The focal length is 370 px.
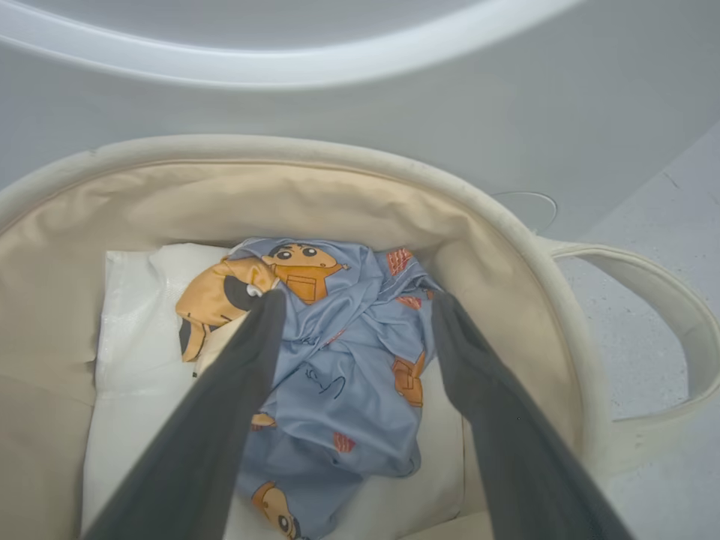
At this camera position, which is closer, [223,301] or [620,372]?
[223,301]

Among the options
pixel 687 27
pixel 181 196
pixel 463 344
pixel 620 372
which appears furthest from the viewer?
pixel 620 372

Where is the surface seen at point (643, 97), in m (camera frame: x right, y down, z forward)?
(0.163, -0.099, 0.202)

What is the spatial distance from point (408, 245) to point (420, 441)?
0.12 m

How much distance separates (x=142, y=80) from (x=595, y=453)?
0.26 metres

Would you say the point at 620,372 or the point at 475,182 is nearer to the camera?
the point at 475,182

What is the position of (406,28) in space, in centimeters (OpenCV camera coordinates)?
(2.3, -12.0, 17.8)

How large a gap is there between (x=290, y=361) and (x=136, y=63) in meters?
0.18

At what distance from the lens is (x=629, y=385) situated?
370mm

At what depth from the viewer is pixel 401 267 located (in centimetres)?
24.3

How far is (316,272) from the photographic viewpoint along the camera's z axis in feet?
0.80

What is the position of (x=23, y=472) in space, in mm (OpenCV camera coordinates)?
(-172, 104, 186)

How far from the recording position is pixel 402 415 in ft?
0.70

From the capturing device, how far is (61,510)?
0.664ft

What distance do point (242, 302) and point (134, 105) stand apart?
12.5 cm

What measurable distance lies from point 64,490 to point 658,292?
0.37m

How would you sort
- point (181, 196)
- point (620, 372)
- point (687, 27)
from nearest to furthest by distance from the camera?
point (687, 27) < point (181, 196) < point (620, 372)

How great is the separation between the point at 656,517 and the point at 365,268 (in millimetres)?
354

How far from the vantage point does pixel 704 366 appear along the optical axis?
0.19 m

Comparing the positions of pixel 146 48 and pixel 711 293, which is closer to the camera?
pixel 146 48

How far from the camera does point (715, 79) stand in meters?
0.19

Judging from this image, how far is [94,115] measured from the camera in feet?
0.65

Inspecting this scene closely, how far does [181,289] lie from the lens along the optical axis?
259 millimetres
